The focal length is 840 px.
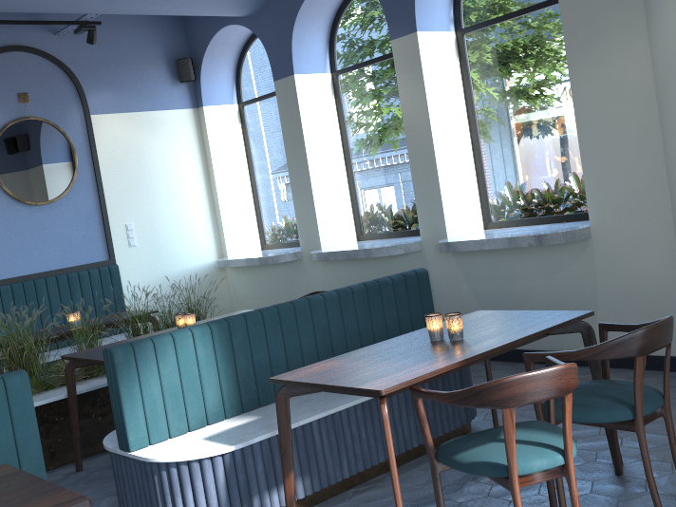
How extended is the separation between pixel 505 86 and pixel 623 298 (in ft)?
6.64

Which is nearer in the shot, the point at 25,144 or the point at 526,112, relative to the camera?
the point at 526,112

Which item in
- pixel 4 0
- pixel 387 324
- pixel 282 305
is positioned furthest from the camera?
pixel 4 0

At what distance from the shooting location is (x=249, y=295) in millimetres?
9102

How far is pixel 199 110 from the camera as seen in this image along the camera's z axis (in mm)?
9234

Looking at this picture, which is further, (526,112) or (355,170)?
(355,170)

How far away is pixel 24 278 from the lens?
7.85m

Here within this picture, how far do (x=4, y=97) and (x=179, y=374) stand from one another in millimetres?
4884

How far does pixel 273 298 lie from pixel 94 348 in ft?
11.5

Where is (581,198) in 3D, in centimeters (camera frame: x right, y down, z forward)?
(185, -42, 650)

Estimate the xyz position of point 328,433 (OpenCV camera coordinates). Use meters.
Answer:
(-0.05, 0.89, 4.19)

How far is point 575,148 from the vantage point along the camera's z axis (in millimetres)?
6461

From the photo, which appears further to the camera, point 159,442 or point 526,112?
point 526,112

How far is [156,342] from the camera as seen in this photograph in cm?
403

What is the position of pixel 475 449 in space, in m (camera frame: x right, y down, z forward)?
(0.51, 0.73, 3.16)

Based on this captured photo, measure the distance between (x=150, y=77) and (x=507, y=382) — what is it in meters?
6.92

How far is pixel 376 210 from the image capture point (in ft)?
26.7

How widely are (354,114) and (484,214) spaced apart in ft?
5.83

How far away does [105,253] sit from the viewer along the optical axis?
8.44 meters

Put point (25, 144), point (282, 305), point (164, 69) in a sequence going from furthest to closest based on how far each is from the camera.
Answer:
point (164, 69) > point (25, 144) > point (282, 305)

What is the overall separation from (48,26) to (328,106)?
9.40 ft

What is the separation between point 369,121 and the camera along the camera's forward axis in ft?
26.3

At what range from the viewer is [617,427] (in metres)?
3.50
